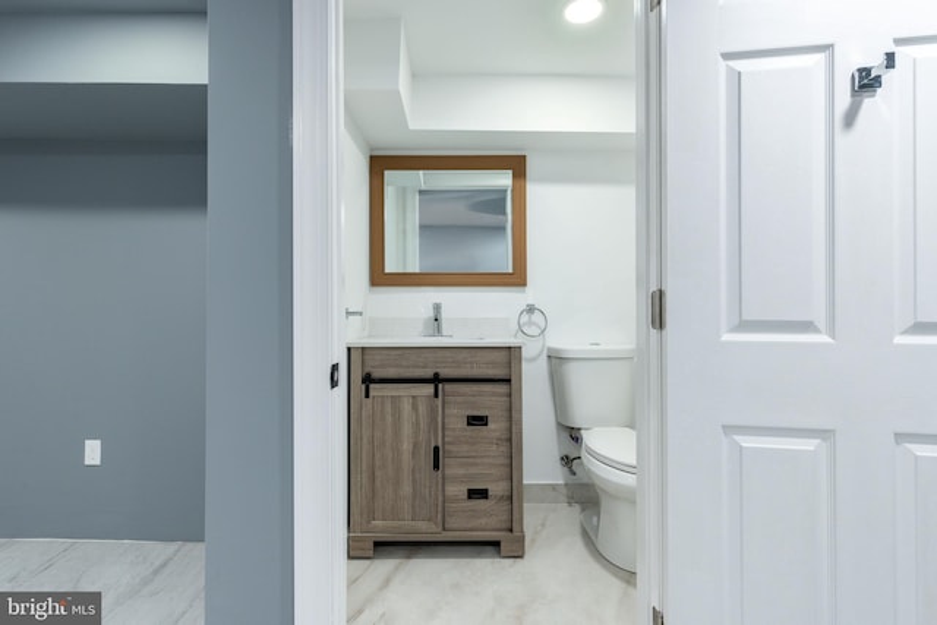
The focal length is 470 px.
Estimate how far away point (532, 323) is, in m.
2.516
